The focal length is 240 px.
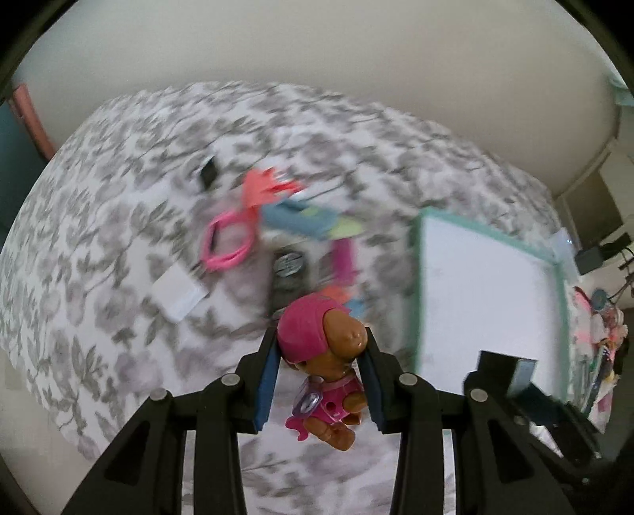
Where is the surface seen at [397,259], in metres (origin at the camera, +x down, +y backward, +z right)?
(-0.014, -0.251, 0.088)

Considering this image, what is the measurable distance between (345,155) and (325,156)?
0.03 meters

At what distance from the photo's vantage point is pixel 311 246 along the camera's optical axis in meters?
0.25

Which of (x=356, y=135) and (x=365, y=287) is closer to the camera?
(x=365, y=287)

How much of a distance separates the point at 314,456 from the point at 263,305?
149mm

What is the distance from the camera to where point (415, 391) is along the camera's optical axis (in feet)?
0.24

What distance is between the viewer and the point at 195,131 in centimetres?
30.7

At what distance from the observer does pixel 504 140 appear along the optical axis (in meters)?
0.36

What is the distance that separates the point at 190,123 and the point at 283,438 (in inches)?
18.19

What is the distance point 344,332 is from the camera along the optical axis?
0.10m

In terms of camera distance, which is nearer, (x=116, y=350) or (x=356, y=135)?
(x=116, y=350)

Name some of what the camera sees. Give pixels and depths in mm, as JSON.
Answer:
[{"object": "box", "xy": [487, 293], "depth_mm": 244}, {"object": "white card", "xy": [178, 297], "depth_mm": 189}]

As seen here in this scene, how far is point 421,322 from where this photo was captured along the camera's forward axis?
19.8cm

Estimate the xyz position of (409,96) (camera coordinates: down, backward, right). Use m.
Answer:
(-0.353, -0.367, 0.187)

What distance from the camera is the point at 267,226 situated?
215mm

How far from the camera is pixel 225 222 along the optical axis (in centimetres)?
24.1

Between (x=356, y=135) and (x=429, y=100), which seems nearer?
(x=356, y=135)
